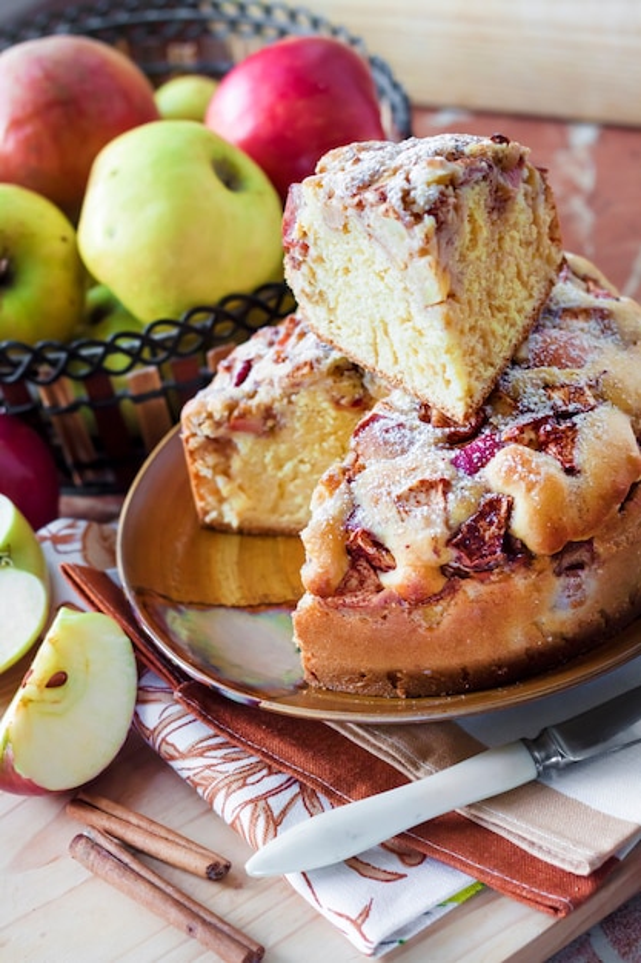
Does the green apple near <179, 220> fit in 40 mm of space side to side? Nope
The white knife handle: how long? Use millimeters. 97 mm
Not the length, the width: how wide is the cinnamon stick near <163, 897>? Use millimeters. 11 mm
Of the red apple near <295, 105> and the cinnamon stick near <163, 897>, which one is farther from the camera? The red apple
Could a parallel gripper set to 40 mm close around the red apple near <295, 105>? Nope
